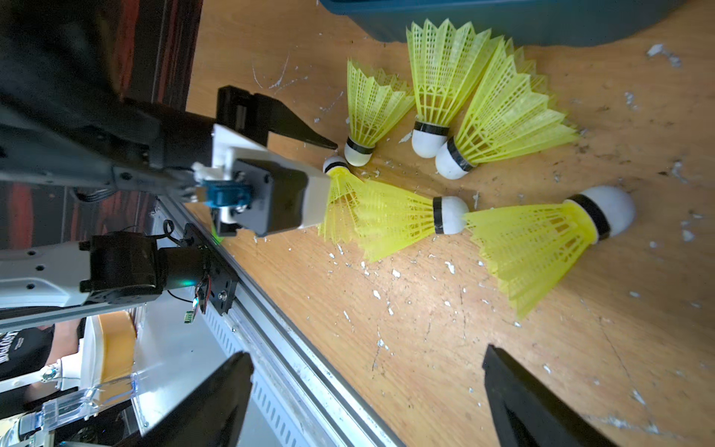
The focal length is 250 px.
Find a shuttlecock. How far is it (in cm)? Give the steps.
Position in the image: (381, 100)
Opposite edges: (348, 112), (404, 114)
Size in pixels = √((404 - 348)² + (114 - 112)²) = 56 px
Real size ≈ 4.6 cm
Distance from the camera = focal length × real size / size in pixels = 250 × 4.6 / 56 = 20.5 cm
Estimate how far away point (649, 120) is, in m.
0.134
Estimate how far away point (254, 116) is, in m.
0.188
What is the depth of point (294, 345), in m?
0.302
